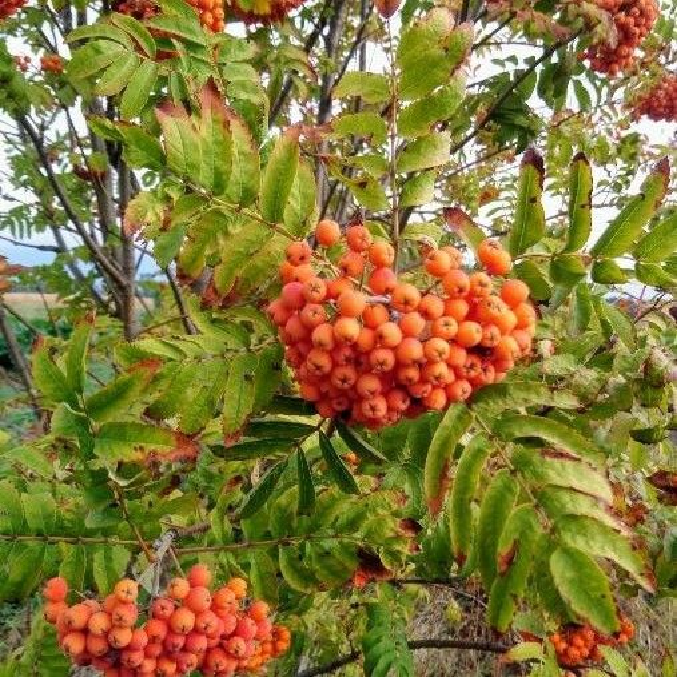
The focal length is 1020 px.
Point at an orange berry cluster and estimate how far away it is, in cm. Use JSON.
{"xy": [395, 326], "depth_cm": 36.0}
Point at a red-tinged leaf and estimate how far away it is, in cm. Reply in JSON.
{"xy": [464, 226], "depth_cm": 40.9}
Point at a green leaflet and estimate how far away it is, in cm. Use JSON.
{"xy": [466, 496], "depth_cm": 36.6}
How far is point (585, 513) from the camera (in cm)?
34.4
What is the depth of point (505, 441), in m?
0.375
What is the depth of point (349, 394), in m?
0.378
